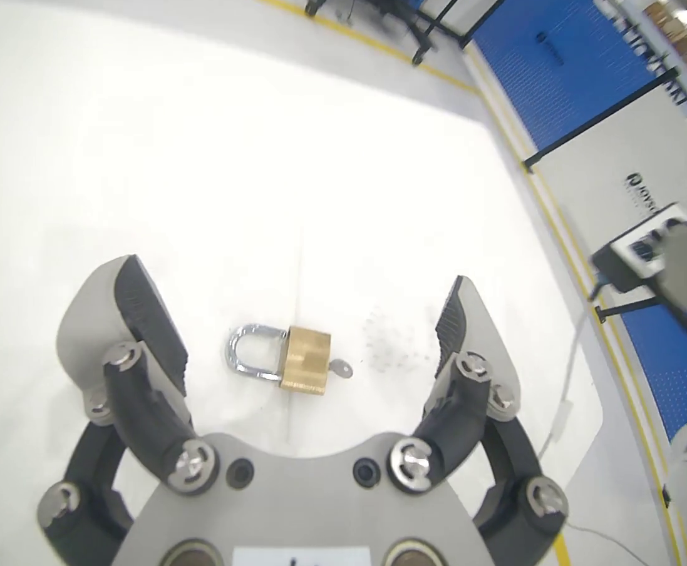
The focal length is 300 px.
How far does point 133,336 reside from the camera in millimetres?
80

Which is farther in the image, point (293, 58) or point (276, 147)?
point (293, 58)

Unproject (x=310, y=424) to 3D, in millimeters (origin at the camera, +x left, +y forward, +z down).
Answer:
(24, 224, 105)

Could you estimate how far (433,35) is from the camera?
267.6 centimetres

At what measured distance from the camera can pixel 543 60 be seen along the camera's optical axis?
2.537m

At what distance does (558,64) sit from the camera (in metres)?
2.460

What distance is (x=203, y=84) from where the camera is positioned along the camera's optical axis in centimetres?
24.8

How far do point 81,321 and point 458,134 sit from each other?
0.587m

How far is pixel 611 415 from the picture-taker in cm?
216.5

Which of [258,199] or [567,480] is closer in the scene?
[258,199]

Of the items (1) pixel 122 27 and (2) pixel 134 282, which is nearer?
(2) pixel 134 282

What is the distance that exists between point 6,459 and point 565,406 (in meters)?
0.603

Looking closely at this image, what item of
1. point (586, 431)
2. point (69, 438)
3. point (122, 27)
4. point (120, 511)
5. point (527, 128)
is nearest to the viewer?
point (120, 511)

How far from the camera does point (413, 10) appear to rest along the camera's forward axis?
238.9cm

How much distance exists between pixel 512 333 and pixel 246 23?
71.07 inches

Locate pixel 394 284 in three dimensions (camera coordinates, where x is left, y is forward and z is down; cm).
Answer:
(-5.2, 31.5, 0.1)

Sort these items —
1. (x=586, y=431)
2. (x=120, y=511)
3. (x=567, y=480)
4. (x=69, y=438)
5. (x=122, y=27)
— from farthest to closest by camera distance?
(x=586, y=431)
(x=567, y=480)
(x=122, y=27)
(x=69, y=438)
(x=120, y=511)

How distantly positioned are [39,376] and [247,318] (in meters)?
0.123

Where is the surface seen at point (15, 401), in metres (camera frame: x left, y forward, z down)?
(0.169, 0.131, 0.063)

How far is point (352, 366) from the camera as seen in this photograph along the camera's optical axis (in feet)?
0.846

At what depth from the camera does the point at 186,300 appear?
0.196m

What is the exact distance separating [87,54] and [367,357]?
338 mm

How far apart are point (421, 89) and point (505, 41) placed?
140.1cm
